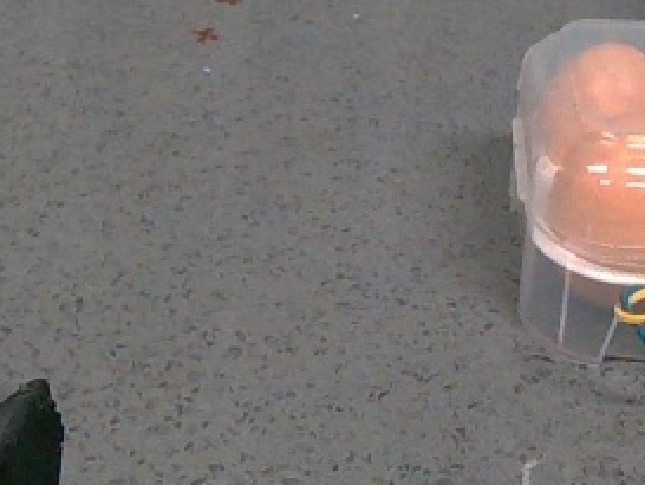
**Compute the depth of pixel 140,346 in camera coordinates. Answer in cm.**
25.5

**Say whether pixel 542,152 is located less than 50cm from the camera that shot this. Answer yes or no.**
Yes.

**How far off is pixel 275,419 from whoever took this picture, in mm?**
234

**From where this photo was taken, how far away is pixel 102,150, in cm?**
34.5

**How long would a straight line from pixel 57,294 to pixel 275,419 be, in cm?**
8.1

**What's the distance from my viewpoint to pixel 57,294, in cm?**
27.3

